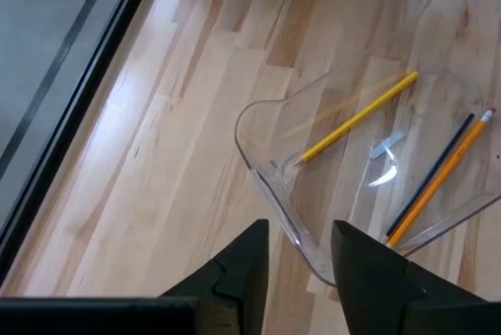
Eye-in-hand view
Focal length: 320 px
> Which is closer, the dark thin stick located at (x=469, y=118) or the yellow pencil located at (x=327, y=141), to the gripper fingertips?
The yellow pencil.
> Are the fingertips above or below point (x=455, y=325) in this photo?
Above.
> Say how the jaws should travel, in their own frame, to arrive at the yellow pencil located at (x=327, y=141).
4.7 cm right, then 2.7 cm down, then 25.8 cm forward.
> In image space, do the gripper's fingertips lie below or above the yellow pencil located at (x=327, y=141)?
Below.
